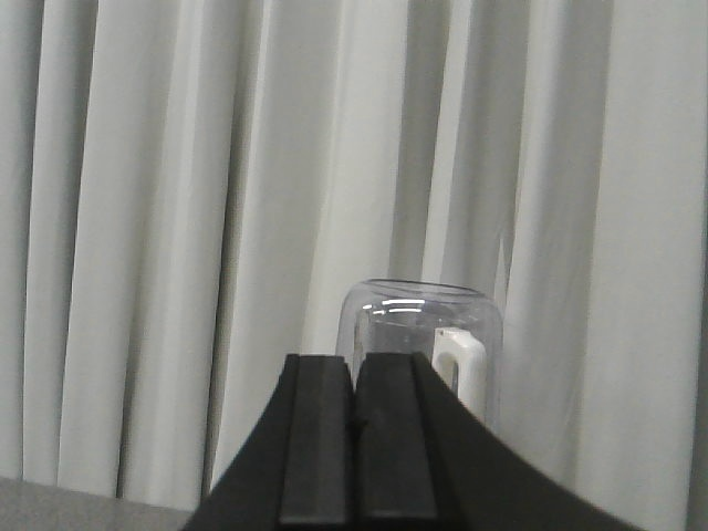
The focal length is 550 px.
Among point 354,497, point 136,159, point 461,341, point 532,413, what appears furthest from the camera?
point 136,159

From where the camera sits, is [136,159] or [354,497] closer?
[354,497]

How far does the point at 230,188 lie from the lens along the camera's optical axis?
817 mm

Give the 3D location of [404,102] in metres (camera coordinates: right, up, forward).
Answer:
(0.069, 0.199, 0.750)

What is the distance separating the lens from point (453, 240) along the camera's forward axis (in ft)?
2.465

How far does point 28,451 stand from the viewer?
2.753ft

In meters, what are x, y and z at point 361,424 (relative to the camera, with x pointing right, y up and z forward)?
(0.001, -0.028, 0.086)

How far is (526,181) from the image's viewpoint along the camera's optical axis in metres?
0.738

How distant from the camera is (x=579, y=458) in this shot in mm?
730

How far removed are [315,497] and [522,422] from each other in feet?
2.362

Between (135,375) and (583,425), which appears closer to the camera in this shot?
(583,425)

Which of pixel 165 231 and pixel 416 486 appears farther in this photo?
pixel 165 231

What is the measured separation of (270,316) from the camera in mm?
785

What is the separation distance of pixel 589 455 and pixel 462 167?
41.4cm

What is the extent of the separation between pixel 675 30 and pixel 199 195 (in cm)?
66.2

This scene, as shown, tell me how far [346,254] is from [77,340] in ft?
1.376

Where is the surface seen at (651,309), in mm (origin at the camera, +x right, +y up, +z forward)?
(384, -79, 715)

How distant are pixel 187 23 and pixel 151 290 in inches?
15.69

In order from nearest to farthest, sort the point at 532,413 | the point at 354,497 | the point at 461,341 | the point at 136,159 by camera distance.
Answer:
the point at 354,497 → the point at 461,341 → the point at 532,413 → the point at 136,159

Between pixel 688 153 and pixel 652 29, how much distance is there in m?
0.167

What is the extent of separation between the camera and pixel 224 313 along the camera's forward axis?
81.0 cm

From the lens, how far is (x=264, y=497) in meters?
0.070

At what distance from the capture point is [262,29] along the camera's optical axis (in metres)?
0.770
